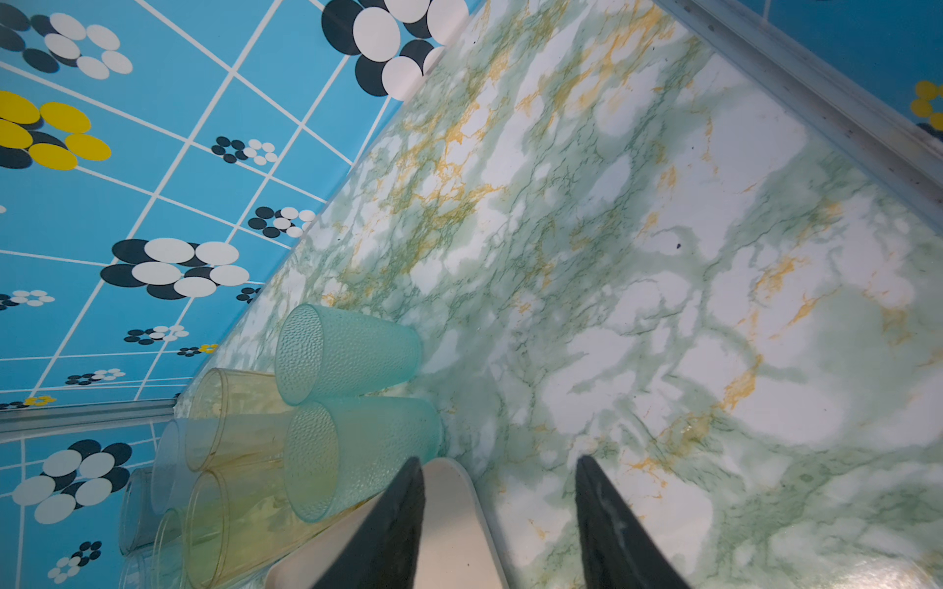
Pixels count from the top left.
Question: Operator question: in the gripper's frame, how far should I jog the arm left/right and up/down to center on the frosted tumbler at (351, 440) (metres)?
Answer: left 0.103; down 0.114

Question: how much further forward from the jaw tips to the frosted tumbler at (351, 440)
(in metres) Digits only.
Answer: 0.105

